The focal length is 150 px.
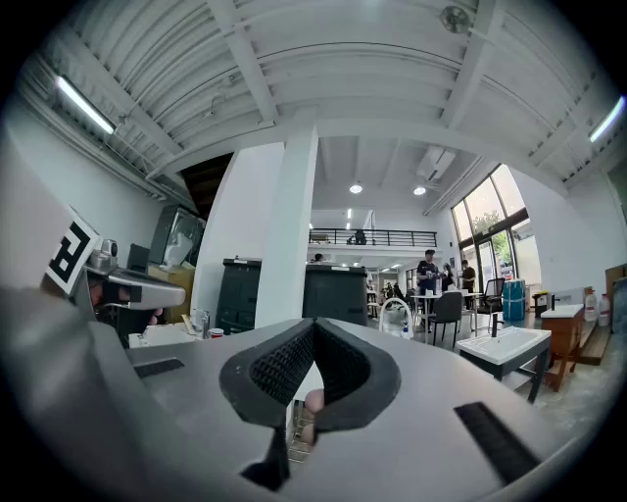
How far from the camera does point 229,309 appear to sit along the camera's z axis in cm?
111.3

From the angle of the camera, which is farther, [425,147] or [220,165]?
[425,147]

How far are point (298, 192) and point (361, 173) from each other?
5.914 m

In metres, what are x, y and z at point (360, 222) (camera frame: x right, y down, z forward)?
(2.254, -1.278, 7.111)

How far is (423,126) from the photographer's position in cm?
102.9

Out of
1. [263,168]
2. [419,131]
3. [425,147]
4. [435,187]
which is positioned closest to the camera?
[419,131]

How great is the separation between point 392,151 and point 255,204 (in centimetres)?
518.1

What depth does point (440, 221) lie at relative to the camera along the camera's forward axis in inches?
221.62

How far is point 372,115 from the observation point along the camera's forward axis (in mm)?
1116

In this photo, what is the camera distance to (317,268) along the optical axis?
3.455 feet

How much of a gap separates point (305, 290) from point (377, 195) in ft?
22.806

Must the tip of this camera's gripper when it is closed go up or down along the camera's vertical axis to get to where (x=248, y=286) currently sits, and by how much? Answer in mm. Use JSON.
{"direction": "down", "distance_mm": 268}

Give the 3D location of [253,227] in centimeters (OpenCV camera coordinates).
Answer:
(-87.6, -28.3, 201.4)

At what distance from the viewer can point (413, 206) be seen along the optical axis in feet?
20.475

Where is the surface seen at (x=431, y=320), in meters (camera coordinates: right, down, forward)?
(1.692, 1.048, 1.688)

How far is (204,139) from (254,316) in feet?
7.465

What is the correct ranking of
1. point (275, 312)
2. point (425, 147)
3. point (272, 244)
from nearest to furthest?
point (275, 312), point (272, 244), point (425, 147)

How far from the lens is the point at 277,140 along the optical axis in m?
1.457

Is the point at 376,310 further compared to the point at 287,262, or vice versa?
the point at 376,310

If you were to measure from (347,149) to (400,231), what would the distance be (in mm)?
4306

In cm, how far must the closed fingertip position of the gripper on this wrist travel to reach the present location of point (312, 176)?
123.4

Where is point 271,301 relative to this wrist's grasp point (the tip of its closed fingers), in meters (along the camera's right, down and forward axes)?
(-0.232, 0.247, 0.676)

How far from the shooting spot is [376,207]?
6529 mm

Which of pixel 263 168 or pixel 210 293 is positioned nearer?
pixel 210 293

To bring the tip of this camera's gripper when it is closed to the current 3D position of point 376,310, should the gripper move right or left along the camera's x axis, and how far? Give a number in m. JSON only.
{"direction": "right", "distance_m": 1.924}

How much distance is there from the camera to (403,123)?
1.063m

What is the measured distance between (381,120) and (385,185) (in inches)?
228.09
